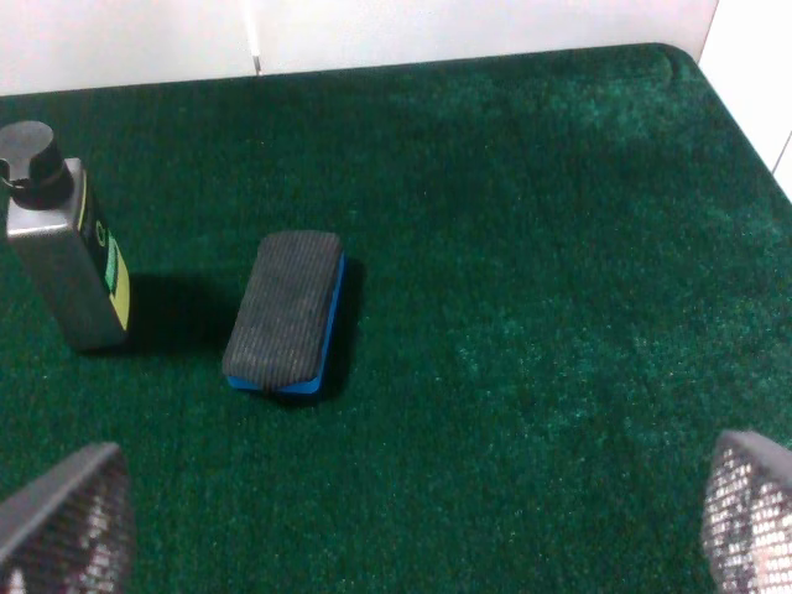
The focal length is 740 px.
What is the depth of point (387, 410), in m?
0.43
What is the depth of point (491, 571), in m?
0.37
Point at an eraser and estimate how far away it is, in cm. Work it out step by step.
Pixel: (279, 343)
Endpoints: (241, 302), (331, 320)
Size in pixels = √((331 − 241)² + (320 − 302)²) = 92 px
Physical size ≈ 5.6 cm
Distance from the camera = focal length × physical size ÷ size in pixels = 740 × 5.6 ÷ 92 = 45.0 cm
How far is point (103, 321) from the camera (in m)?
0.45
